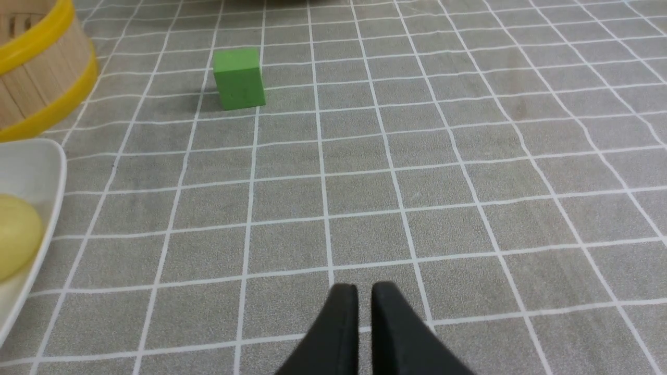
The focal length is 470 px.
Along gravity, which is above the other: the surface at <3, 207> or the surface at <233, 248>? The surface at <3, 207>.
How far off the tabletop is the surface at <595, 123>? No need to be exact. About 0 centimetres.
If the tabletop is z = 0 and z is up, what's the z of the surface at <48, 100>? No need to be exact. About 2 centimetres.
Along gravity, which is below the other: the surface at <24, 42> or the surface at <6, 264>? The surface at <6, 264>.
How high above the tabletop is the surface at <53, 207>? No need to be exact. About 2 centimetres.
